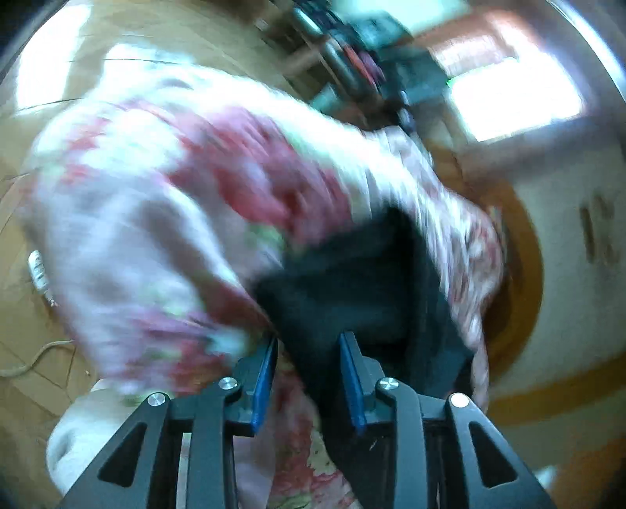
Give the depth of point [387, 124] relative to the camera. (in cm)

146.2

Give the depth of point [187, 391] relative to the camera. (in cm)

9.6

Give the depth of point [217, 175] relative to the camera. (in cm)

11.7

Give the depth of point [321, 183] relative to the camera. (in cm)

15.6

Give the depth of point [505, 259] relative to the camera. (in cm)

129.9

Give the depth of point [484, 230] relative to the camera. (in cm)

118.0

